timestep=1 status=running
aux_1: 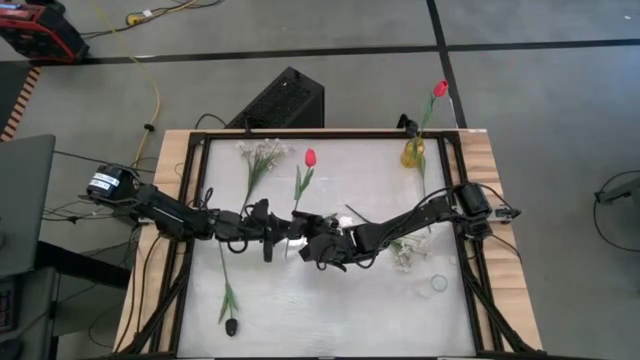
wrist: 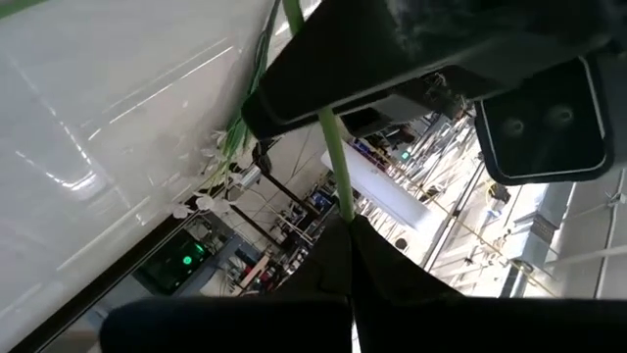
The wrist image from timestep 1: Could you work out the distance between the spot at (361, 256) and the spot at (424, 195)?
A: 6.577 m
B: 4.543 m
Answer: B
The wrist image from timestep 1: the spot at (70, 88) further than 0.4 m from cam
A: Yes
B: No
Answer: B
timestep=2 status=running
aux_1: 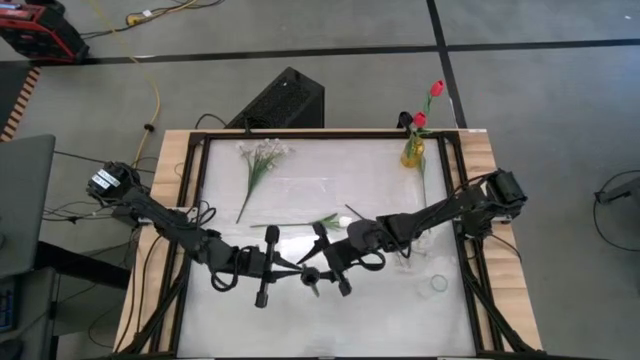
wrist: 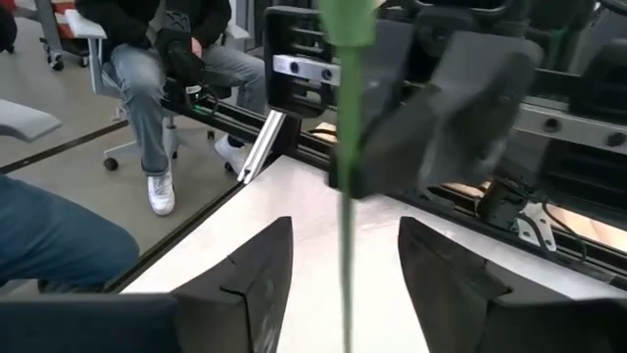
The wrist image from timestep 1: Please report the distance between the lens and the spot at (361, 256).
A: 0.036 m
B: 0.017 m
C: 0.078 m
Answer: C
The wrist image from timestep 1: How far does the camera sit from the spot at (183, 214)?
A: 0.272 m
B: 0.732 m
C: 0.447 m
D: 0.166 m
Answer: C
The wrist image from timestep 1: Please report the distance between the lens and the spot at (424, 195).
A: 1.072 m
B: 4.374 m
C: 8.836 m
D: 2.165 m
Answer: B
